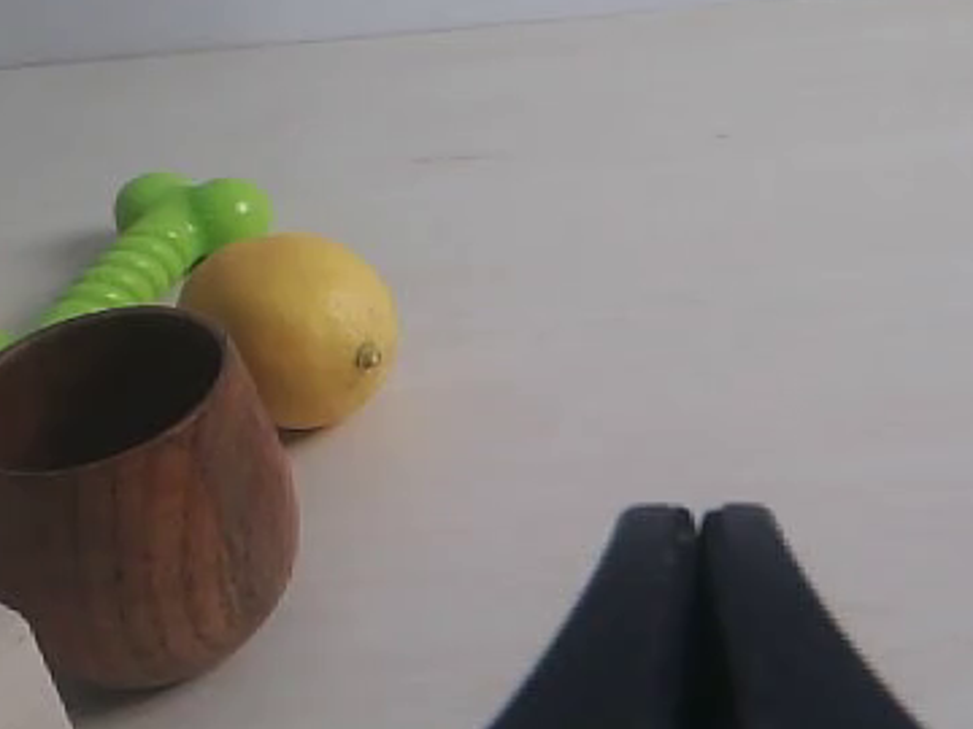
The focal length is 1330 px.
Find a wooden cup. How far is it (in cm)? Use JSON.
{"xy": [114, 487], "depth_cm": 29.0}
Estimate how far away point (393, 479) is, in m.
0.391
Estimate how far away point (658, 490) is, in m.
0.382
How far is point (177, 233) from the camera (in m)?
0.478
